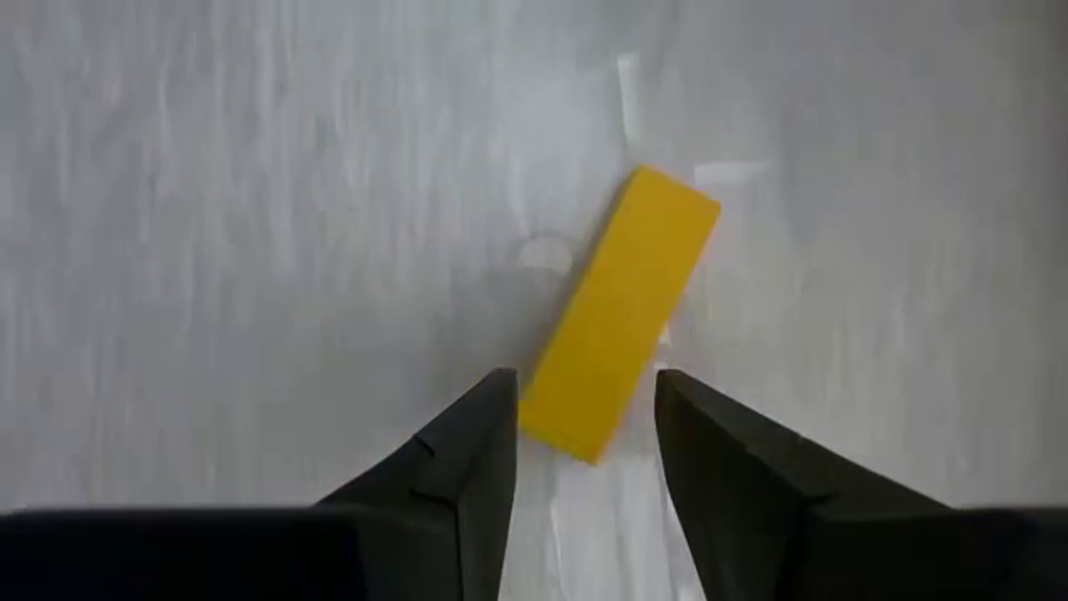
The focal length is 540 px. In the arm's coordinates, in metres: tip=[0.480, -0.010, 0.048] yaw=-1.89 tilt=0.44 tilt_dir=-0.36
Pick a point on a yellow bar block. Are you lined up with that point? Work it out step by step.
Yellow bar block: at (621, 313)
Going straight down, the gripper lands at: (569, 383)
Error right in the picture ≈ 0.013 m
Error up in the picture ≈ 0.017 m
Picture right, in the arm's axes = (cos(yaw), sin(yaw)) = (cos(-1.89), sin(-1.89)) = (-0.314, -0.949)
Picture up, in the arm's axes = (-sin(yaw), cos(yaw)) = (0.949, -0.314)
Move = error right * picture right + error up * picture up = 0.013 * (-0.314, -0.949) + 0.017 * (0.949, -0.314) = (0.012, -0.018) m
Target = tip + move = (0.480, -0.010) + (0.012, -0.018) = (0.492, -0.028) m
Length of the move = sqrt(0.012^2 + (-0.018)^2) = 0.022 m
Lined up (within 0.02 m)? 0.022 >= 0.02, so no
